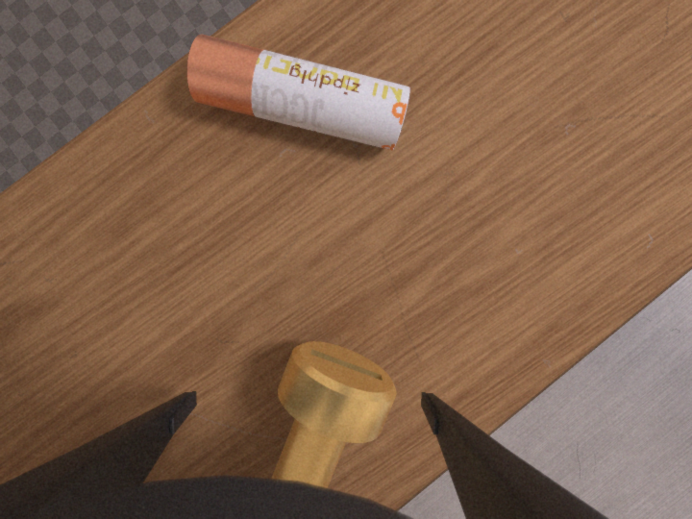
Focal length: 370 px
Let me know the depth of the battery @ <296, 91>. Measure in centimeters.

Close to 11.6 centimetres.

I want to know how far the spot at <507, 417> is from the camera. Measure in centimeters.

Somewhere near 15.0 centimetres.

What's nearer the camera in this picture, the bolt @ <329, 408> or the spot at <92, 429>?

The closer one is the bolt @ <329, 408>.

How far off is the spot at <78, 111> from whoever took this picture? Measure in centimeters.

Roughly 74.6 centimetres from the viewpoint.

Tell me how far into the scene the spot at <657, 167> sits, measured from the camera. Measure in centimeters.

Around 14.2 centimetres.

How much distance lies between the spot at <507, 417> and the battery @ <296, 91>, point to point? Measure in centimeters.

That's roughly 14.6 centimetres.

If I drew a straight line from the bolt @ <329, 408> to the spot at <58, 336>, how long would it be? Measure in centimeters.

Close to 11.2 centimetres.

Camera distance of the spot at <412, 312>? Measure in centimeters.

14.5 centimetres, roughly.

